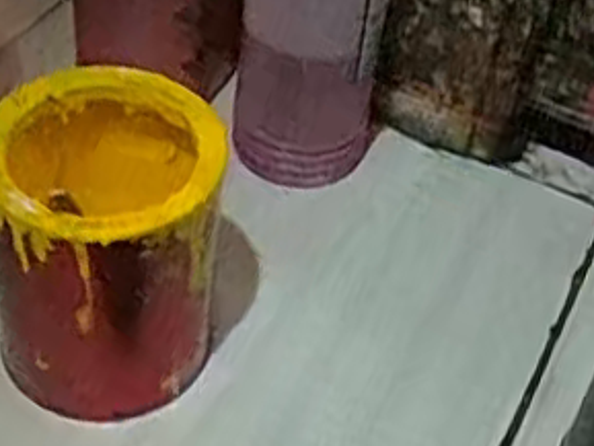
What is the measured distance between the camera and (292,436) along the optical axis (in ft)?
1.98

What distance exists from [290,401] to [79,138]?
0.18 metres

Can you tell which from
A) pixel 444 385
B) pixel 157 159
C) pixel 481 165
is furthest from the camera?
pixel 481 165

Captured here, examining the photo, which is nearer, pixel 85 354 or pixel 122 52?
pixel 85 354

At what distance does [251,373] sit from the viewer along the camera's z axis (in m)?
0.61

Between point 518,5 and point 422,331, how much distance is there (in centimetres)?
18.8

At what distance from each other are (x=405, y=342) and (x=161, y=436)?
0.472 feet

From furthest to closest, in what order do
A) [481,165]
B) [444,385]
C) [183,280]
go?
[481,165] → [444,385] → [183,280]

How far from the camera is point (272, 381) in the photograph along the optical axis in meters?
0.61

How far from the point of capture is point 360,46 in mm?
620

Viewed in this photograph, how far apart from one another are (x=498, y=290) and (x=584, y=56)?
14.2cm

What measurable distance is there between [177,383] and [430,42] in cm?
25.0

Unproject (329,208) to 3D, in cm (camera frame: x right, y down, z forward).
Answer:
(1.9, -0.9, 67.3)

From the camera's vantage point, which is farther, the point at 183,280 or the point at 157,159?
the point at 157,159

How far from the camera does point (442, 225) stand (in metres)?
0.69

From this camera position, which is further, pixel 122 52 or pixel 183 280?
pixel 122 52

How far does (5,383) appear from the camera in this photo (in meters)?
0.57

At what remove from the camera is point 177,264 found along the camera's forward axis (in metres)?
0.51

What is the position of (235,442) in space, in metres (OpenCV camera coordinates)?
(-0.032, 0.113, 0.601)

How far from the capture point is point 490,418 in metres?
0.62

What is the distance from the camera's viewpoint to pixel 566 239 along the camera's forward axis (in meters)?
0.69

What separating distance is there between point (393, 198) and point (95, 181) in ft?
0.64

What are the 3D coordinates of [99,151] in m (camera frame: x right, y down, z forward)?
(-0.099, -0.036, 0.570)
